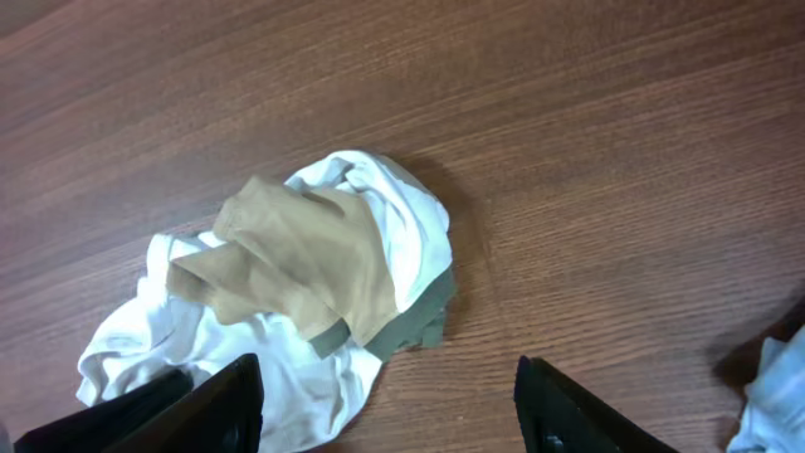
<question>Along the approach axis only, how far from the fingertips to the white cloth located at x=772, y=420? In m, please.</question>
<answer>0.059 m</answer>
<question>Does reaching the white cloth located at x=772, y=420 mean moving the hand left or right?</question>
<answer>right</answer>
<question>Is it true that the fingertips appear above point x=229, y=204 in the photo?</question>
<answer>no</answer>
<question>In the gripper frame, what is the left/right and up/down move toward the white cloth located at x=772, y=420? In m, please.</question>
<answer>right: 0.169 m and down: 0.085 m</answer>
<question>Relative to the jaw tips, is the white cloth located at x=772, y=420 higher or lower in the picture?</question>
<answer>lower</answer>
